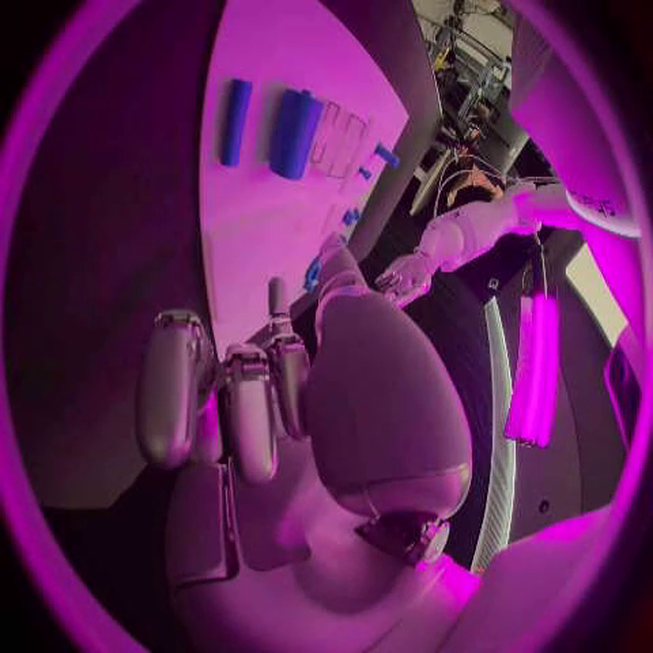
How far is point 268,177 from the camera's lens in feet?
0.500

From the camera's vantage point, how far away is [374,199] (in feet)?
1.470

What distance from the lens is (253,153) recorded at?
0.400ft

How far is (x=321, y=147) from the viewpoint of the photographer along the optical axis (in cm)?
16.2

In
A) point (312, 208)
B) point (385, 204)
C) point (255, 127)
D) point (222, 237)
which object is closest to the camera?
point (255, 127)

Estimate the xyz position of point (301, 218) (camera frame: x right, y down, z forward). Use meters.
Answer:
(-0.030, -0.120, 0.240)

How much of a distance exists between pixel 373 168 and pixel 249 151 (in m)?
0.274

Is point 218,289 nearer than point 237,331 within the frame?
Yes

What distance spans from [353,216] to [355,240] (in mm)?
229

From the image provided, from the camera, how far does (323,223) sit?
30.2cm

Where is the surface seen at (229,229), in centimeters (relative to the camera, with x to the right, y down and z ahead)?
(-9.0, -7.4, 15.4)

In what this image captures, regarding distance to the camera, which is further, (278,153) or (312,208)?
(312,208)

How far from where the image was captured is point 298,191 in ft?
0.651

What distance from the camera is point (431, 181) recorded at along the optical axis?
1.374 m

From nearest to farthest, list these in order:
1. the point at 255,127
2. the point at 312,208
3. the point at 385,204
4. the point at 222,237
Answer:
the point at 255,127, the point at 222,237, the point at 312,208, the point at 385,204

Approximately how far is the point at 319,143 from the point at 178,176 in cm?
13.7

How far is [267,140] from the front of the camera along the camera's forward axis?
123 mm

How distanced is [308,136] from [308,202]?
0.379 feet

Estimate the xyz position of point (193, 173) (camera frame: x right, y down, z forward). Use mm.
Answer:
(-96, -90, 98)

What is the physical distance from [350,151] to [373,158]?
11.7 centimetres

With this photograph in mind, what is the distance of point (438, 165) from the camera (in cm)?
124.1

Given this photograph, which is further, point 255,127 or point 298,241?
point 298,241

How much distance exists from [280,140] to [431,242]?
1.176 ft
